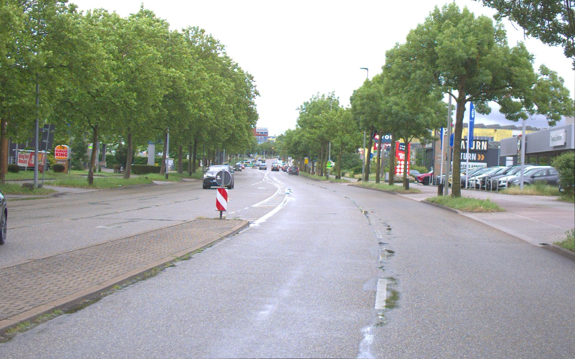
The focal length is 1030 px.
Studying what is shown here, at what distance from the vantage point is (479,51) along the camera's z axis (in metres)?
39.3

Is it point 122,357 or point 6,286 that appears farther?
point 6,286

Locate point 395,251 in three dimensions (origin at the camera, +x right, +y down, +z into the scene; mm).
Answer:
(2043, 1398, 19042)

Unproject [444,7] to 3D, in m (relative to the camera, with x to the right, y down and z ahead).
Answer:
(6.69, -7.08, 43.25)

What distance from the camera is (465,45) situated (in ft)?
131

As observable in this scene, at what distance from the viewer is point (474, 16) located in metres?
43.2

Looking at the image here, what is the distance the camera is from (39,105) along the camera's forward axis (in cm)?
4973

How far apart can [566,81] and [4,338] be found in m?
36.8

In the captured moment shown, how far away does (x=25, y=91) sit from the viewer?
153 feet

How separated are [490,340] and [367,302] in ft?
8.42

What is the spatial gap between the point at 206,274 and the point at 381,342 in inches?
212

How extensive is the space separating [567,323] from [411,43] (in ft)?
108

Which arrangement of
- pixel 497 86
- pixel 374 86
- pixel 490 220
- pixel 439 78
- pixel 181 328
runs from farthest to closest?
pixel 374 86 → pixel 497 86 → pixel 439 78 → pixel 490 220 → pixel 181 328

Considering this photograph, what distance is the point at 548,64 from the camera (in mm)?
42892

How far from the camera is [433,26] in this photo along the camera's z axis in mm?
41609

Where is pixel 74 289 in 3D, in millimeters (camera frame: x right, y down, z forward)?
(-2420, 1296, 11776)

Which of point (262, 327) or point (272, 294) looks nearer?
point (262, 327)

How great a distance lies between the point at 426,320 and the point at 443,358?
2018 millimetres

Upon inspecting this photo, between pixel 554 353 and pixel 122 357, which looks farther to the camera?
pixel 554 353

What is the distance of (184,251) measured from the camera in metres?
17.2

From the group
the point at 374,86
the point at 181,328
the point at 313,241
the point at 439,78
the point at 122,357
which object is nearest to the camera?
the point at 122,357

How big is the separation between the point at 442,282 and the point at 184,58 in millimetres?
62864

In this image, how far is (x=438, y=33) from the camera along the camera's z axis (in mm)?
41264
